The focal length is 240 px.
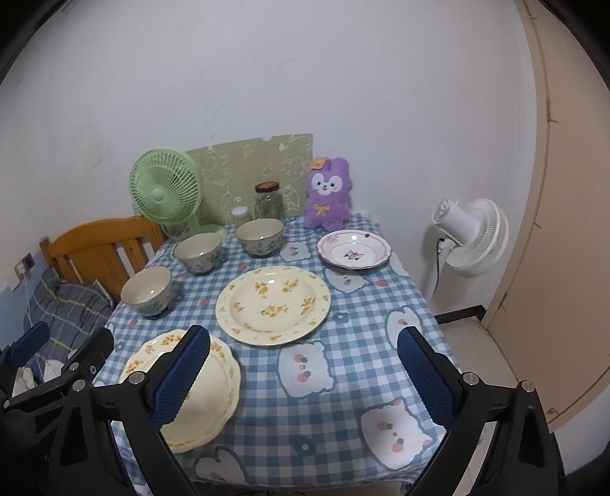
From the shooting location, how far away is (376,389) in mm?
285

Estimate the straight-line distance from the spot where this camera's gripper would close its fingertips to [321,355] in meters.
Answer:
0.243

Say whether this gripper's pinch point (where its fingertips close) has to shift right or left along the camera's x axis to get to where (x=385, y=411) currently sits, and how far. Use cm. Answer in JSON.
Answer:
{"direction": "right", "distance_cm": 10.8}

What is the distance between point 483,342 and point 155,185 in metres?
1.667

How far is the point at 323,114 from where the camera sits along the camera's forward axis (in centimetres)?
60.8

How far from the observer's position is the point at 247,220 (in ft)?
2.357

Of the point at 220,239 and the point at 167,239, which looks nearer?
the point at 220,239

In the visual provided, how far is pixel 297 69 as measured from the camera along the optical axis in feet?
1.704

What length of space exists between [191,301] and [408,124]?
814mm

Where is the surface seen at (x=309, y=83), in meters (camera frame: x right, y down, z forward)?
(0.019, -0.527, 0.549)

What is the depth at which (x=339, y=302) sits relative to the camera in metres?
0.441

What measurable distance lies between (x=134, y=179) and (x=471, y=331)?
171.7cm

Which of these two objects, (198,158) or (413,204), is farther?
(413,204)

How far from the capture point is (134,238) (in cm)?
74.5

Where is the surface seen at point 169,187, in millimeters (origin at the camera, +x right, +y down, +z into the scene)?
(-320, -179, 478)

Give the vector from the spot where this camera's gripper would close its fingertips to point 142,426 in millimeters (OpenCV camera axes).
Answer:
(-47, 11, -87)

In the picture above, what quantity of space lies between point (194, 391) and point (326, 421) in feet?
0.645

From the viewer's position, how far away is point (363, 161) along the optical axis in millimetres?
695

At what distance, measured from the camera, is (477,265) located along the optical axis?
0.587m

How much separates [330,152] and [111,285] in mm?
1140

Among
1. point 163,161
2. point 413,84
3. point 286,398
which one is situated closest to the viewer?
point 286,398

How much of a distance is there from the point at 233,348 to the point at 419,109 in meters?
0.851

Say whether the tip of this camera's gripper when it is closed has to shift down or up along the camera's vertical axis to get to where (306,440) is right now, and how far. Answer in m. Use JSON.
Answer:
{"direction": "down", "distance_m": 0.186}

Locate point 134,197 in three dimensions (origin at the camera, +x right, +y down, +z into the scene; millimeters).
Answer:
(-459, -176, 498)

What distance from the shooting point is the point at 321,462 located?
205 mm

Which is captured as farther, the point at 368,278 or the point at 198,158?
the point at 198,158

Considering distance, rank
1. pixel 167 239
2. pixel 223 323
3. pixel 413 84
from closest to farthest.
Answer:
1. pixel 223 323
2. pixel 413 84
3. pixel 167 239
